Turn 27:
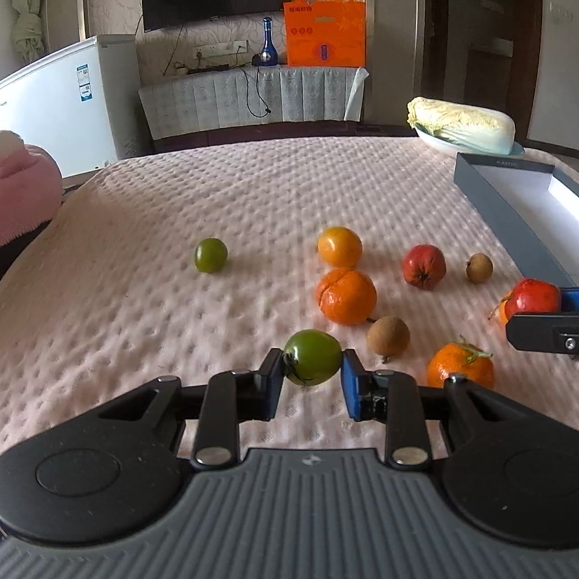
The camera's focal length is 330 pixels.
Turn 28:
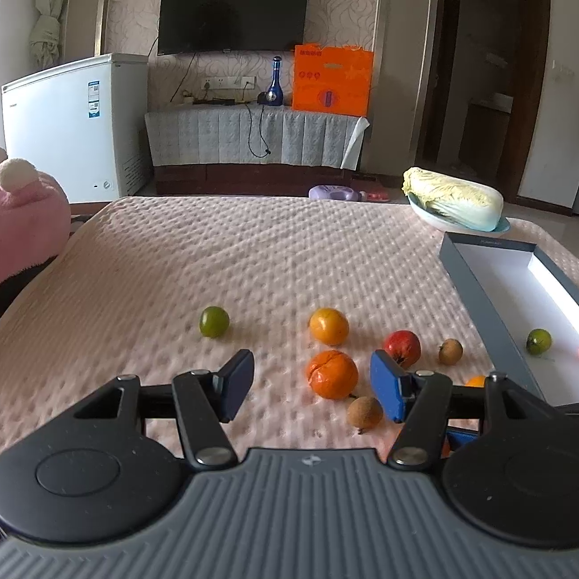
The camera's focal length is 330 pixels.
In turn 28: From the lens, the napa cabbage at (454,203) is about 54.7 cm away.
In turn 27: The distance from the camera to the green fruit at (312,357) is 14.6 cm.
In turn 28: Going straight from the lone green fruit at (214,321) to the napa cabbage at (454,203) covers 46.1 cm.
